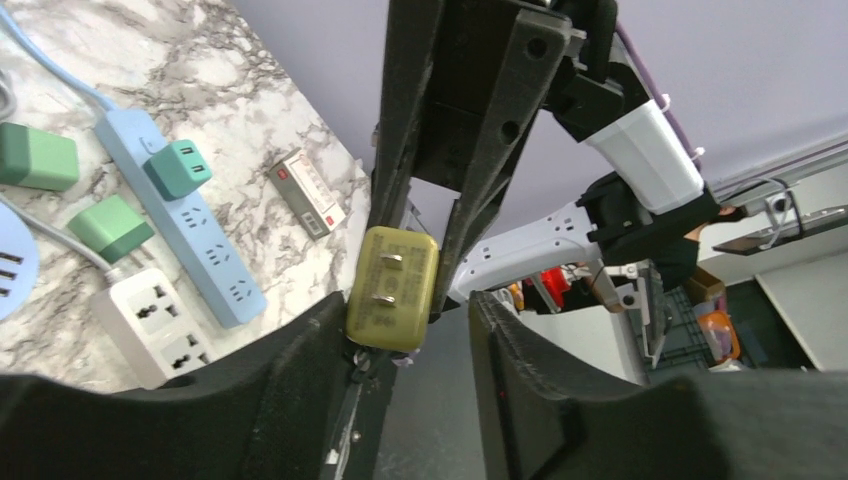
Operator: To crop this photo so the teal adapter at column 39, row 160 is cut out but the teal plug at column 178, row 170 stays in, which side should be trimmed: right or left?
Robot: Left
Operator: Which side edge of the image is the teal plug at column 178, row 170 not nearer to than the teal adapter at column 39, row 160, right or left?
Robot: Left
